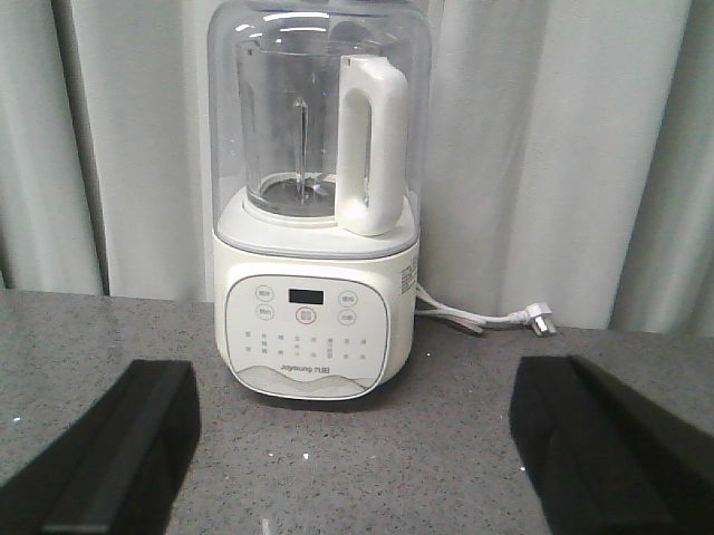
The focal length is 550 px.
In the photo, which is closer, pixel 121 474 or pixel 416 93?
pixel 121 474

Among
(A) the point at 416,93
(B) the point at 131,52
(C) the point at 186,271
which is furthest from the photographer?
(C) the point at 186,271

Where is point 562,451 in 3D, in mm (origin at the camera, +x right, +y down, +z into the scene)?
(31, 30, 83)

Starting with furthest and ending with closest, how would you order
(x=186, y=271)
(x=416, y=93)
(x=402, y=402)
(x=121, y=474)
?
1. (x=186, y=271)
2. (x=402, y=402)
3. (x=416, y=93)
4. (x=121, y=474)

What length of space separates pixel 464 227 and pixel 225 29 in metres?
0.342

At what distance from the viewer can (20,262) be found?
0.720m

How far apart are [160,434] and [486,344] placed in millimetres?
593

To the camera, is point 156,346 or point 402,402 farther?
point 156,346

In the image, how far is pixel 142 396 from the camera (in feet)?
0.305

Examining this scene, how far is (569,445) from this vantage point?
0.268ft

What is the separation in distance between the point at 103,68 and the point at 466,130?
39.3 cm

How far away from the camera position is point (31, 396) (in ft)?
1.781

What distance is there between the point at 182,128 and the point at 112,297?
0.790ft

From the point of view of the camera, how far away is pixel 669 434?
7.9cm

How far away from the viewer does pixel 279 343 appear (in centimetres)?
49.8

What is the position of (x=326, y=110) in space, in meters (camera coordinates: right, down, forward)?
(-0.026, -0.120, 0.481)

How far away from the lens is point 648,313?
0.690 metres

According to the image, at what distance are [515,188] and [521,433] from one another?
1.869 feet

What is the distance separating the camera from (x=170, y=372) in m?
0.101

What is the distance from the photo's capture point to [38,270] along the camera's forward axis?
2.346ft

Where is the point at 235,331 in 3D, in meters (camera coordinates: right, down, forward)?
(-0.109, 0.075, 0.498)

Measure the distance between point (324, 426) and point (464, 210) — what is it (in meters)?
0.290

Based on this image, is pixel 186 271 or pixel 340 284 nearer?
pixel 340 284
